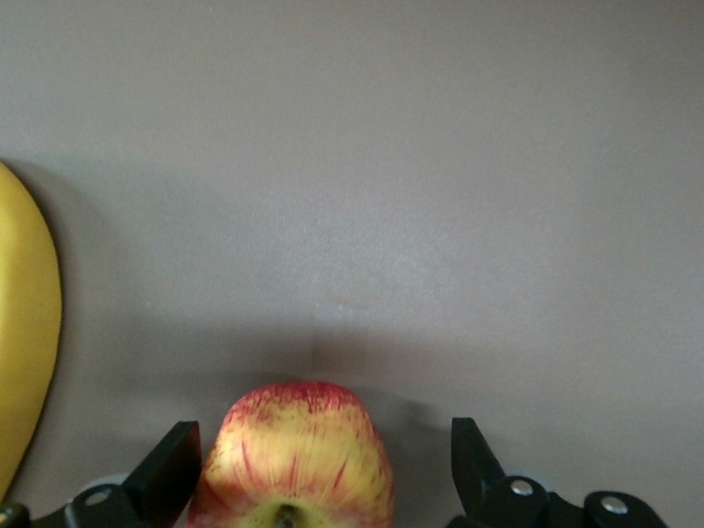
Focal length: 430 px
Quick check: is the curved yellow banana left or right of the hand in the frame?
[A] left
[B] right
[A]
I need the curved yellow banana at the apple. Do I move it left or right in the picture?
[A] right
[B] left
[A]
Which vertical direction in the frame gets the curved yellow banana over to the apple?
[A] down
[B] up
[A]
